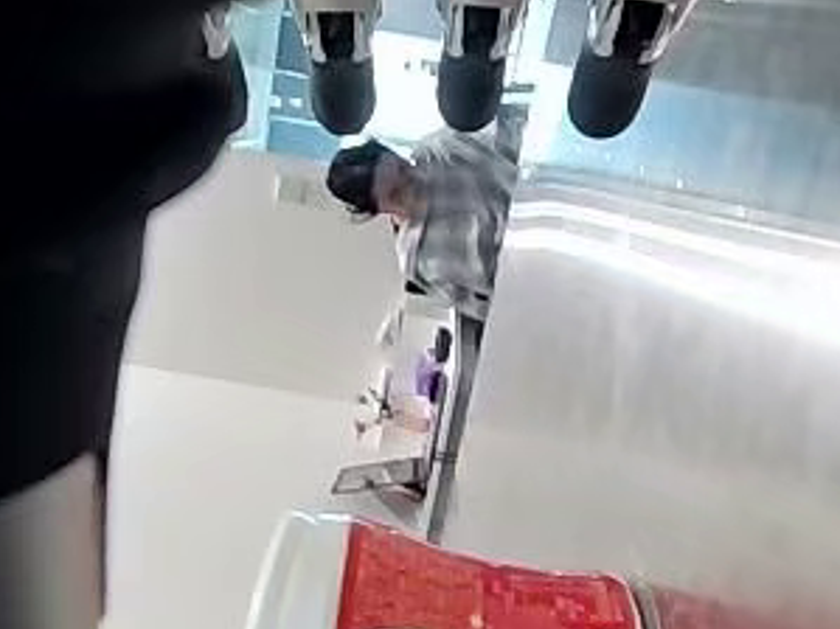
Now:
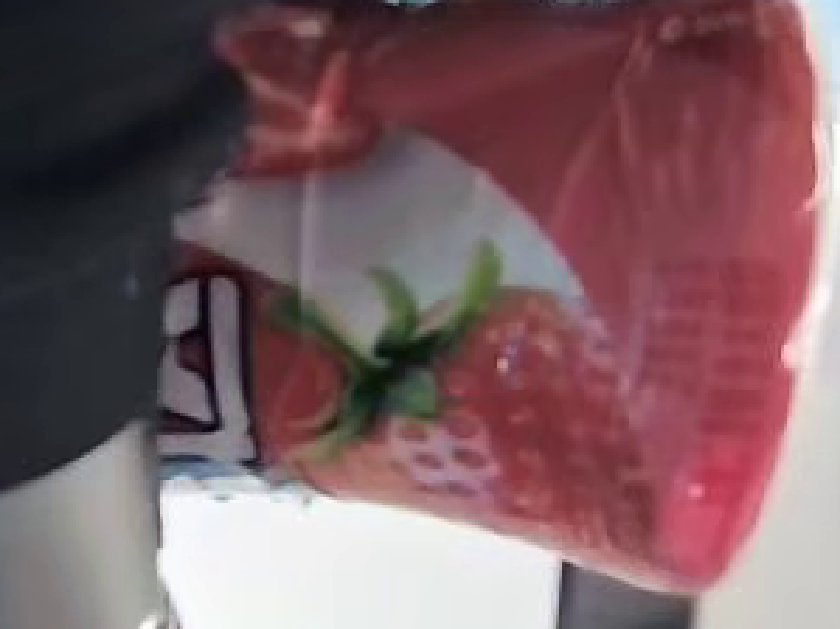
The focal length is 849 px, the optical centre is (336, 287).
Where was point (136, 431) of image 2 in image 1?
on the gripper
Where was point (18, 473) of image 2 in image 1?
on the gripper
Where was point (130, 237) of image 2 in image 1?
on the gripper
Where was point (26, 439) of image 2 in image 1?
on the gripper
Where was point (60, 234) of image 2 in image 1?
on the gripper
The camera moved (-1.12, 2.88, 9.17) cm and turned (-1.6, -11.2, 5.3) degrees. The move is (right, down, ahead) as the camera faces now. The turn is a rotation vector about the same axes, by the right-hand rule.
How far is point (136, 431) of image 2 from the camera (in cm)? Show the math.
Same point in image 1: it moves with the camera, so can't triangulate
Depth ≈ 7.6 cm
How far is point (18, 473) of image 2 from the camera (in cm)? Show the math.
Same point in image 1: it moves with the camera, so can't triangulate
Depth ≈ 7.0 cm
